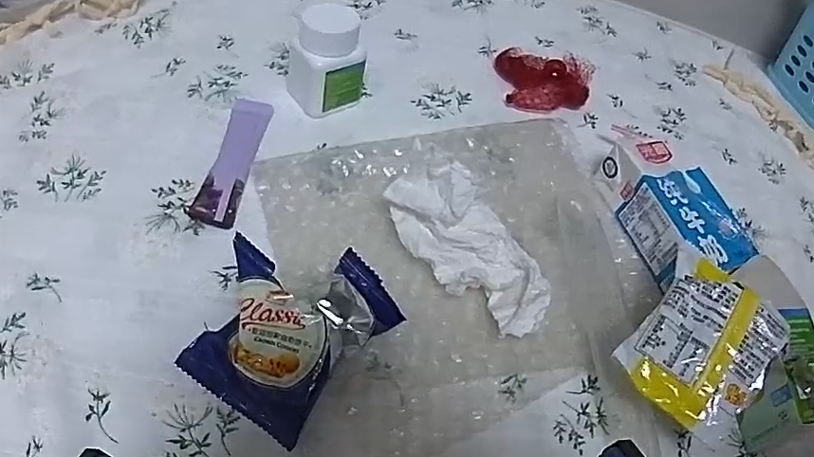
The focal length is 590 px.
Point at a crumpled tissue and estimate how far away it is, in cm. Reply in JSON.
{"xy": [467, 243], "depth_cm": 29.9}
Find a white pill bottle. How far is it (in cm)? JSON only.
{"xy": [329, 60], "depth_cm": 34.0}
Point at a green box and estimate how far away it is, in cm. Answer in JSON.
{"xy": [799, 390], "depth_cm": 25.9}
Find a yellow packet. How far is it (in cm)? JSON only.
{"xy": [704, 347], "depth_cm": 26.3}
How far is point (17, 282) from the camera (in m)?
0.293
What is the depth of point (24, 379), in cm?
26.5
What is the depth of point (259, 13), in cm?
43.3
